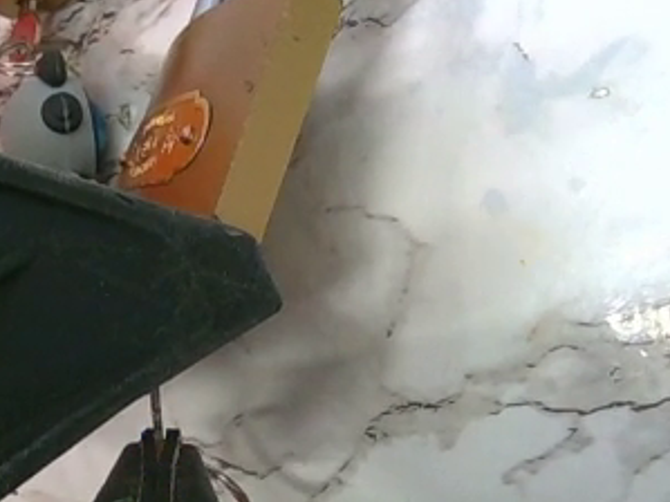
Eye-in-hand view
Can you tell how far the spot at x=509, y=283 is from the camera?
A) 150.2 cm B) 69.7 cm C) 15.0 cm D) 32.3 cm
C

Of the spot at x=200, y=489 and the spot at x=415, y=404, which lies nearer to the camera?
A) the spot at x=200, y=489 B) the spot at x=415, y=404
A

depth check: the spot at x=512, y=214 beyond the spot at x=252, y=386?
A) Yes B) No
B

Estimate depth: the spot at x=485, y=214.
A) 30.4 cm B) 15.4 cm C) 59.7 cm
B

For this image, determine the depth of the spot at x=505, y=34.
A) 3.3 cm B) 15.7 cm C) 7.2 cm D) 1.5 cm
B

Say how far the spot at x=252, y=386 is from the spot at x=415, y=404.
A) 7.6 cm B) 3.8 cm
B

